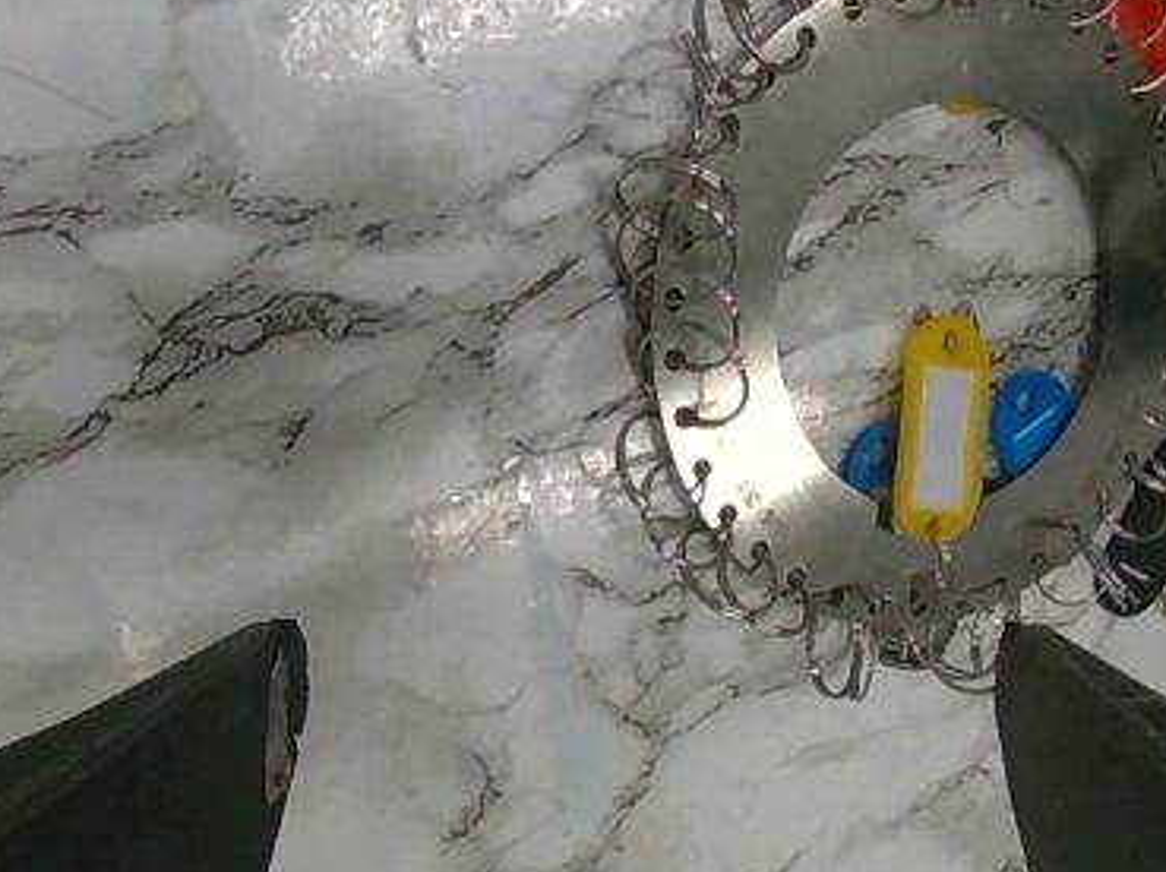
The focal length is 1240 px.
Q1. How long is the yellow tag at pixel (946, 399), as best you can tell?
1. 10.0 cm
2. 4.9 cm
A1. 2. 4.9 cm

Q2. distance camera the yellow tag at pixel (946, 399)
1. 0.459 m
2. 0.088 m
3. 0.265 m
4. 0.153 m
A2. 3. 0.265 m

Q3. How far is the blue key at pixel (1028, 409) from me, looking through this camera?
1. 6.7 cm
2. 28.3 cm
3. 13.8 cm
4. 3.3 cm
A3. 2. 28.3 cm

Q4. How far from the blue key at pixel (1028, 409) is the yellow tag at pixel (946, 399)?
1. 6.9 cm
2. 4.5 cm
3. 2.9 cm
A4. 3. 2.9 cm

